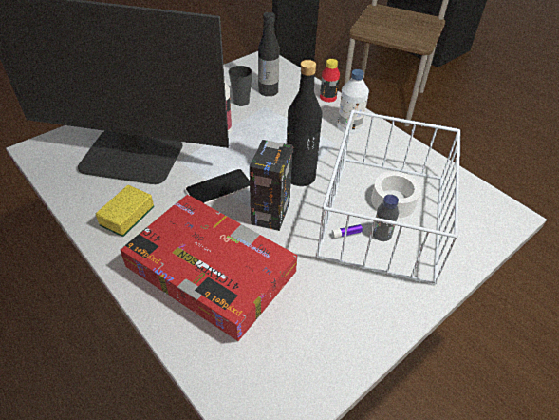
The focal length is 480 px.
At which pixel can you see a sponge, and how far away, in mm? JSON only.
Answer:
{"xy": [124, 210], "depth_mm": 1028}

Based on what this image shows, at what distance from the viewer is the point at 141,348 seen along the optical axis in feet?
5.664

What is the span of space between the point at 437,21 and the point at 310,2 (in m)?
0.690

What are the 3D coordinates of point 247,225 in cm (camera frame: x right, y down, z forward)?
(-7.0, 3.5, 105.8)

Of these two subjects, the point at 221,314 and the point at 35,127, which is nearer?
the point at 221,314

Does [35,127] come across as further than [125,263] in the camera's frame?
Yes

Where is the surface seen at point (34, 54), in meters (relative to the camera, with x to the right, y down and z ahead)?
(-0.522, -0.331, 1.035)

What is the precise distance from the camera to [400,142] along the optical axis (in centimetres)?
127.6

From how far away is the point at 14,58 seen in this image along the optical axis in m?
1.052

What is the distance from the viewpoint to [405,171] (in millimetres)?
1185

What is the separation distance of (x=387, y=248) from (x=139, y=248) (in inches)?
20.10

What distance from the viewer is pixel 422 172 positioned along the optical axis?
1173 mm

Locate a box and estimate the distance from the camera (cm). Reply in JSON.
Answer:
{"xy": [270, 184], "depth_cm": 95.5}

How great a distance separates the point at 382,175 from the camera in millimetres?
1110

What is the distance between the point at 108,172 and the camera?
1.152 meters

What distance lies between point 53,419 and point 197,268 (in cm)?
102.6

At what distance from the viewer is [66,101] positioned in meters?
1.111

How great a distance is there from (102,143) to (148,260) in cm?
45.6

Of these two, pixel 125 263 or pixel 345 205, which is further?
pixel 345 205

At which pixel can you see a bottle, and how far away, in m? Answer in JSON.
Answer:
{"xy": [386, 213], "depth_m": 0.978}
